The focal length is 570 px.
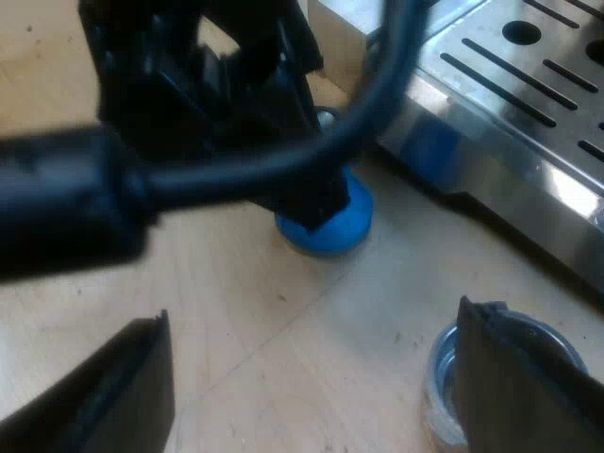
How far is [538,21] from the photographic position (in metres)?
0.304

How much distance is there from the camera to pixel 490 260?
0.289 m

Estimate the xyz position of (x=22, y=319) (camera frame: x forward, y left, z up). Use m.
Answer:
(0.286, 0.142, -0.041)

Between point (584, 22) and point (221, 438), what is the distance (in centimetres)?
27.1

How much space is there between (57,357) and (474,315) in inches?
8.86

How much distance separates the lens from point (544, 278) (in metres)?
0.281

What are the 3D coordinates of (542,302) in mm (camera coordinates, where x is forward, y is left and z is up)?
(275, -110, -31)

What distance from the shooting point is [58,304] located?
11.39 inches

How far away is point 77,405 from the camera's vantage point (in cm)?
8.0

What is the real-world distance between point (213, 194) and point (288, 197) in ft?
0.282

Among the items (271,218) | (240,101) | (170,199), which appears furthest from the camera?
(271,218)

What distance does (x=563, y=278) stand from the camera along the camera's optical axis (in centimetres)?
28.0

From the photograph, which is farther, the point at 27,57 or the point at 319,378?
the point at 27,57

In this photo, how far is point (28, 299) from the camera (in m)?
0.292

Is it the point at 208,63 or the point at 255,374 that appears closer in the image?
the point at 208,63

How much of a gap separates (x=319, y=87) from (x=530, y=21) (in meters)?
0.125

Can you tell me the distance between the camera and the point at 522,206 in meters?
0.257
